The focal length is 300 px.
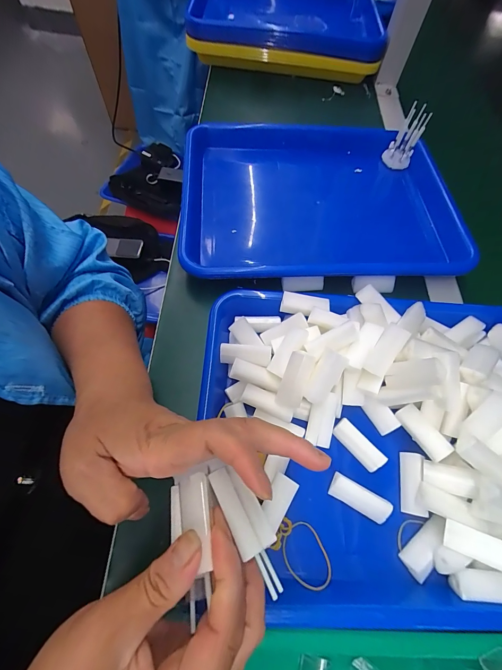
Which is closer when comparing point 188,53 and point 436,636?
point 436,636

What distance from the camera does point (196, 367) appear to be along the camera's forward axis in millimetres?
314

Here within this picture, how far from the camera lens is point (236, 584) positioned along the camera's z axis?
147mm

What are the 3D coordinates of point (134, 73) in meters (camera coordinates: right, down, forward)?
(-0.318, -0.719, 0.808)

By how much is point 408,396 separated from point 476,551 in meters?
0.108

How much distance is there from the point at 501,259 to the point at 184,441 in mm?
1653

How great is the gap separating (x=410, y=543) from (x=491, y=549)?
0.052 meters

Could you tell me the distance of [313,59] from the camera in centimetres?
47.4

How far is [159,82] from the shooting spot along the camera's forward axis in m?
0.781

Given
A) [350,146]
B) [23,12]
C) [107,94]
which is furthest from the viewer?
[23,12]

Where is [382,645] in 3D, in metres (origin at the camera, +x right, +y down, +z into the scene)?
(0.085, 0.197, 0.201)

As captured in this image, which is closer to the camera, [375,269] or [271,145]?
[375,269]

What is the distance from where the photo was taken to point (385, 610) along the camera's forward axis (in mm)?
206

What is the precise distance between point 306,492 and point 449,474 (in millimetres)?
110

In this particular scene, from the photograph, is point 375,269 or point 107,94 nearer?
point 375,269

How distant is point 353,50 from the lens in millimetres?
483

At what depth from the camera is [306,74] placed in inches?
19.93

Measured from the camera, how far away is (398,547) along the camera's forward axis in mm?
241

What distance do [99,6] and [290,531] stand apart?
1.549 m

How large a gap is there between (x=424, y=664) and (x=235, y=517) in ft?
0.605

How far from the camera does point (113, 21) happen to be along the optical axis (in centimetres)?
98.7

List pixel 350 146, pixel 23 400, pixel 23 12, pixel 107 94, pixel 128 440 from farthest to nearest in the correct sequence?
1. pixel 23 12
2. pixel 107 94
3. pixel 350 146
4. pixel 23 400
5. pixel 128 440

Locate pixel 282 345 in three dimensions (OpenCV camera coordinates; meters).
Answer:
(0.029, 0.009, 0.270)
